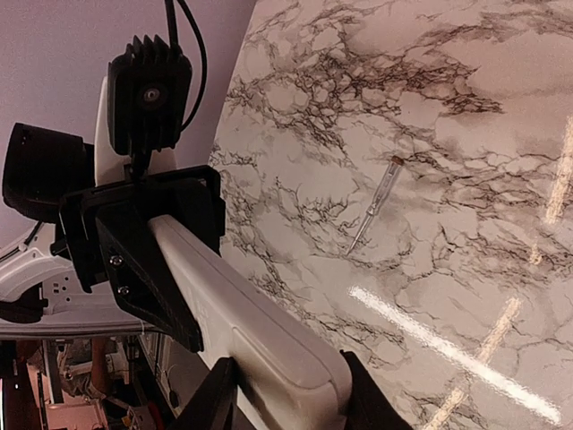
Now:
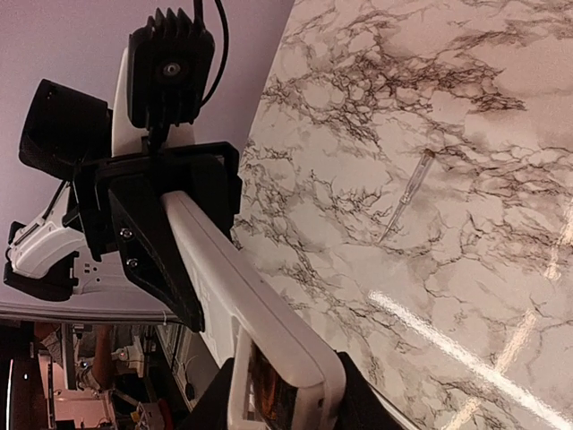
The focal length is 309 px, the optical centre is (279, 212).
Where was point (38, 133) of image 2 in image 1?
moved
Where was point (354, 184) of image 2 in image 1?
[319, 192]
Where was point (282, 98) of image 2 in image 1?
[246, 101]
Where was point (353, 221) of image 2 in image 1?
[319, 232]
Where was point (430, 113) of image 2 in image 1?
[398, 116]
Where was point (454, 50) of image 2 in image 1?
[424, 47]
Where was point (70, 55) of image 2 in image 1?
[27, 68]
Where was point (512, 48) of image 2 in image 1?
[488, 44]
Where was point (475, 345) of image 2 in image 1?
[450, 362]
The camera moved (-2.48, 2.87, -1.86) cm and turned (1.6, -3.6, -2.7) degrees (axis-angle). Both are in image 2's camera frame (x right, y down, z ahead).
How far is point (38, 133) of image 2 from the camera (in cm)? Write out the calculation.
In image 1: it moved, so can't triangulate
Depth by eye: about 16.1 cm
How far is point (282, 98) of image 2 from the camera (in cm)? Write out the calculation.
In image 1: (246, 101)
Lens distortion: too large to triangulate
Depth by eye: about 60.5 cm
